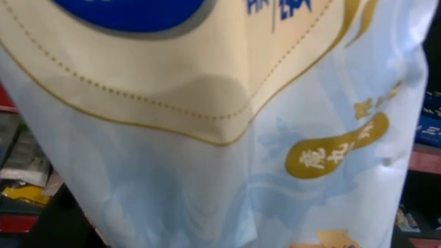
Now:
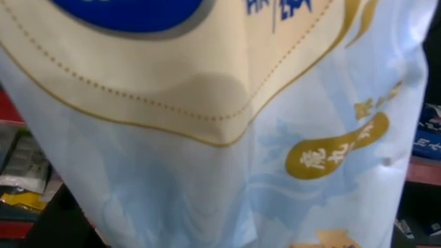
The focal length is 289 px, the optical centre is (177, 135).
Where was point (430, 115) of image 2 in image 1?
[440, 103]
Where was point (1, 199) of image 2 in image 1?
[3, 192]
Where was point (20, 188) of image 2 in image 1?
[22, 182]
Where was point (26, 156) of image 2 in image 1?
[28, 150]
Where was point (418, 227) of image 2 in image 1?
[424, 221]
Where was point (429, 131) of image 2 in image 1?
[439, 119]
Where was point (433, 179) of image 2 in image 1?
out of view
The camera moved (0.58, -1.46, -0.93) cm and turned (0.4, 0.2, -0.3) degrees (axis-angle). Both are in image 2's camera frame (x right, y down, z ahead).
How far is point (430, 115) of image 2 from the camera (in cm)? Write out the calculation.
Same point in image 1: (440, 103)
Lens distortion: small
Corrected for the turn = (440, 103) rotated by (-0.4, -0.2, 0.3) degrees = (438, 107)
Shift in x = 438 − 430 = 8 px, too small to triangulate
Depth ≈ 54.4 cm
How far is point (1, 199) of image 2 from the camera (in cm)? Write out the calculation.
Same point in image 1: (3, 192)
Lens distortion: small
Corrected for the turn = (3, 192) rotated by (-0.4, -0.2, 0.3) degrees = (1, 193)
Shift in y = 193 − 199 = -6 px, too small to triangulate
Depth ≈ 66.7 cm
